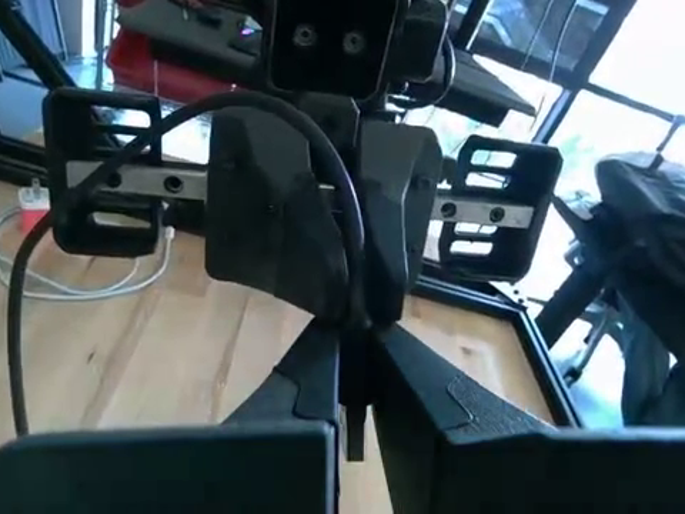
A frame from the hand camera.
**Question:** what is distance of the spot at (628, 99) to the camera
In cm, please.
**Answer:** 317.1 cm

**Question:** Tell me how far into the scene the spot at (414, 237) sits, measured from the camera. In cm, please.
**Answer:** 15.7 cm

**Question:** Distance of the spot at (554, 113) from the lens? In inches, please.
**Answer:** 131.3 in

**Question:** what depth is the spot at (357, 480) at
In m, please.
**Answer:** 0.381 m

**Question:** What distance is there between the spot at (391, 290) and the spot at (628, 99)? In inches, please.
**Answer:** 148.0 in

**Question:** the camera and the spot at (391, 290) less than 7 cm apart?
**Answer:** no

